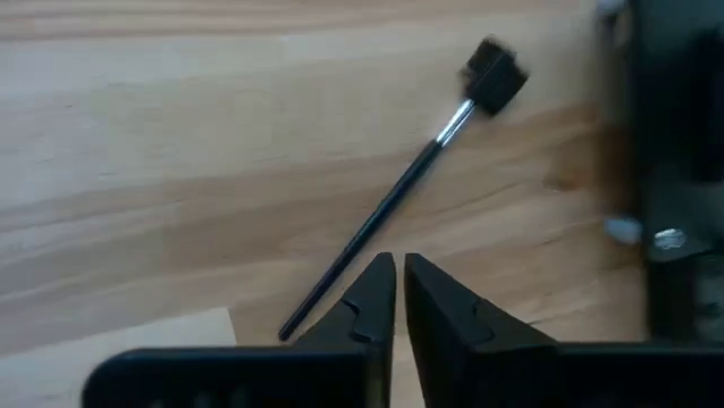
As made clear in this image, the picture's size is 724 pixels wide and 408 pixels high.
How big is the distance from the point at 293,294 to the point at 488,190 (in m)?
0.097

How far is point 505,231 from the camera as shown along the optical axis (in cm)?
17.0

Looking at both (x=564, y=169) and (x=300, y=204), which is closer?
(x=300, y=204)

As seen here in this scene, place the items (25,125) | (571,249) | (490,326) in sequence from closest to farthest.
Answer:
(490,326), (25,125), (571,249)

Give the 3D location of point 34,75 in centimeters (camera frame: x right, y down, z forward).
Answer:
(-11.0, -4.3, 12.5)

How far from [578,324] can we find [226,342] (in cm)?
17.1

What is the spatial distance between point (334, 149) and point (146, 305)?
94 mm

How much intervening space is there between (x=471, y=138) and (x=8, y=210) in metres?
0.176

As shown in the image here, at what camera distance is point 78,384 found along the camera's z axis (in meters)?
0.142

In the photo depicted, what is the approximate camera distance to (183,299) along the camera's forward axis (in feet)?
0.476

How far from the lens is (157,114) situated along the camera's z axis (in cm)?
13.4

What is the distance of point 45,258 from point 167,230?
0.137ft

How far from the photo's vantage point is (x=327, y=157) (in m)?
0.149

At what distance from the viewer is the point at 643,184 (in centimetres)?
16.0

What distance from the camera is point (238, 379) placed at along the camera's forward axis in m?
0.035

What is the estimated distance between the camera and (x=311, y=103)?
14.4cm

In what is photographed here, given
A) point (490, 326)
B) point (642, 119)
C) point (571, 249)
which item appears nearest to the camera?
point (490, 326)

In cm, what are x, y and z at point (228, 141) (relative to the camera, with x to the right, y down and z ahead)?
(-5.0, -2.4, 14.0)

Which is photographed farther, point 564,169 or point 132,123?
point 564,169

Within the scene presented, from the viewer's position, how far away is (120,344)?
0.143 metres

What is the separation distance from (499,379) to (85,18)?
16.1cm

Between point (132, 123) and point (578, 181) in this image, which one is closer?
point (132, 123)

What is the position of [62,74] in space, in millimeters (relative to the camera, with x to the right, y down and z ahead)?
(-102, -44, 126)
